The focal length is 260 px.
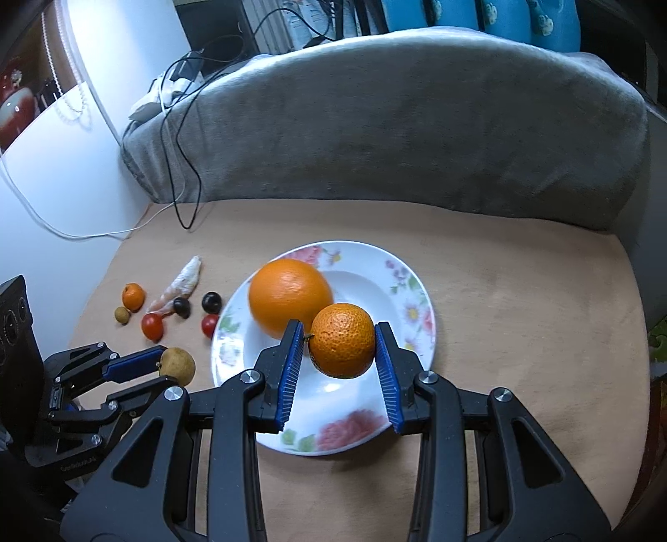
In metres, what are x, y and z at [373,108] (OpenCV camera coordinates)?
(0.036, -0.145, 0.208)

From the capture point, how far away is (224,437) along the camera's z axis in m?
0.050

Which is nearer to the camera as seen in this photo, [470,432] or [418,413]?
[418,413]

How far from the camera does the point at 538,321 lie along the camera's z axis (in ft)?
0.524

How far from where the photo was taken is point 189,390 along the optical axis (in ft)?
0.655

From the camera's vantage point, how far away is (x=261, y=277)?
19.2 centimetres

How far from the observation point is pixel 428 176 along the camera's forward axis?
0.247 metres

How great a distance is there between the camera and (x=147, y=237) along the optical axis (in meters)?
0.411

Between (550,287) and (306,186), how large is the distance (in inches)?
11.93

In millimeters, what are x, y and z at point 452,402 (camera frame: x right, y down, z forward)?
(35, 42, 63)

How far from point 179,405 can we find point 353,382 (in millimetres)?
138

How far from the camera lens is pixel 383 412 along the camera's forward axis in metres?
0.136

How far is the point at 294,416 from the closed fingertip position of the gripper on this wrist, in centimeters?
8.4

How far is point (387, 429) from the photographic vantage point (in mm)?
147

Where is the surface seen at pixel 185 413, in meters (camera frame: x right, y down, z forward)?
(-0.045, 0.045, 0.058)

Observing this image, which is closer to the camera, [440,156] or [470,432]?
[470,432]

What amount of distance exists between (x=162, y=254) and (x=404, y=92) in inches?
16.21

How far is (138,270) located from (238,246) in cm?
22.4

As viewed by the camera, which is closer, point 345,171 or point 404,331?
point 404,331

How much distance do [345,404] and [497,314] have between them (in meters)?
0.138

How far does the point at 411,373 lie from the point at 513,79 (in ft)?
0.745

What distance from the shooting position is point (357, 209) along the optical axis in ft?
0.990

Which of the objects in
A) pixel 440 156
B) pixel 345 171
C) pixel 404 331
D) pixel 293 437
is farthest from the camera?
pixel 345 171

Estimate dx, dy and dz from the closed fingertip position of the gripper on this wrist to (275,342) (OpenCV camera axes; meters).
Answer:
(-0.053, 0.033, 0.085)

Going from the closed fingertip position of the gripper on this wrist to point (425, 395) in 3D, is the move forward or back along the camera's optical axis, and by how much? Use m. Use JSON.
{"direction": "back", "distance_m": 0.058}

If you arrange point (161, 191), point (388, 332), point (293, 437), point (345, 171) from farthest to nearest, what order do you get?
point (161, 191)
point (345, 171)
point (293, 437)
point (388, 332)

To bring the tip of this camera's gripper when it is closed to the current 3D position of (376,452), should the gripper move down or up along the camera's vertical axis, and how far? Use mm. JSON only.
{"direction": "down", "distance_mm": 91}
